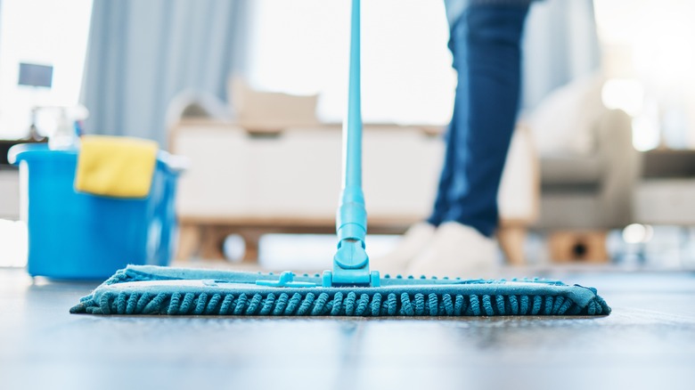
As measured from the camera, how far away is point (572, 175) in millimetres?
2551

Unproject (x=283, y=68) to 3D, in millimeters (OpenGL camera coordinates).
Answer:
(-400, 797, -3973)

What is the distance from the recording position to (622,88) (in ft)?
13.0

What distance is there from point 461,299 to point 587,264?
1.68m

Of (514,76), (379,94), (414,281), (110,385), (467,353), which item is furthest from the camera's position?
(379,94)

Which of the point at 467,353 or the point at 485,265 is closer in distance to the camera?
the point at 467,353

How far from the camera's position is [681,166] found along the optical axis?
325 cm

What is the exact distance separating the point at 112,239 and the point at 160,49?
10.1ft

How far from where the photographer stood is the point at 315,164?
2.39 meters

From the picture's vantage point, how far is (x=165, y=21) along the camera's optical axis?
12.8ft

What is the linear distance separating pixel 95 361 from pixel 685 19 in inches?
183

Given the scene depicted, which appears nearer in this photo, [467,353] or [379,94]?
[467,353]

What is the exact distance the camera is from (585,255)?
2.55 m

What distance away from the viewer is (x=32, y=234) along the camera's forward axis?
106cm

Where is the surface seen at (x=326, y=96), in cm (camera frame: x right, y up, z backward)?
(-13, 62, -398)

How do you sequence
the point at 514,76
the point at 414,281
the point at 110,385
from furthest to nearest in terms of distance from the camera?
the point at 514,76 > the point at 414,281 > the point at 110,385

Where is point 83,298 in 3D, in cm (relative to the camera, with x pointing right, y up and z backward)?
(-21, -8, -50)

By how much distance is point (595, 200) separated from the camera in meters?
2.59

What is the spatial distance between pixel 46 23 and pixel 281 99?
6.21 ft

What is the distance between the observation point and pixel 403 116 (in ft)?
12.8

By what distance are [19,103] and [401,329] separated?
383 centimetres

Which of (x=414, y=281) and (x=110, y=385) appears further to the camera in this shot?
(x=414, y=281)

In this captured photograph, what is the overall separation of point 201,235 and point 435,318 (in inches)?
83.2
